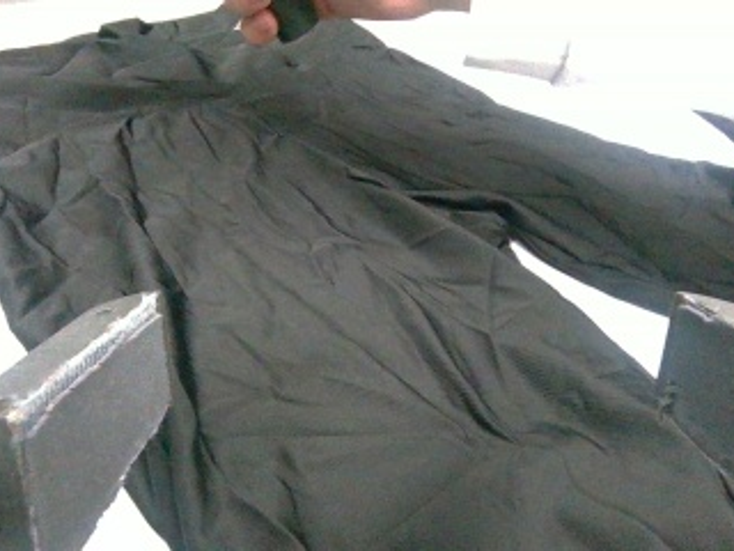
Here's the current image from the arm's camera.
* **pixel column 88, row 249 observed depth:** 0.200 m.
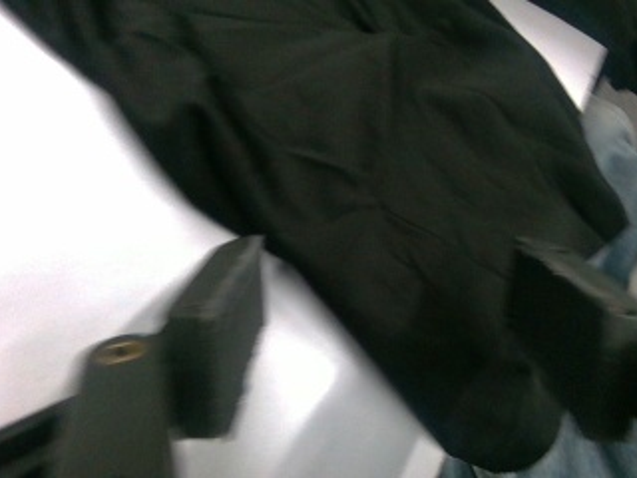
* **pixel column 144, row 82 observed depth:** 0.121 m.
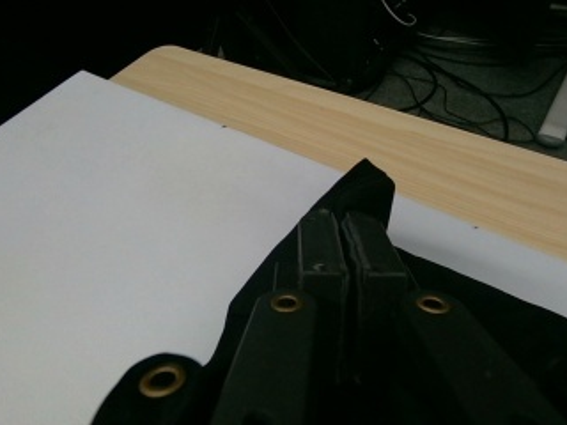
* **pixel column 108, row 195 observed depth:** 0.288 m.
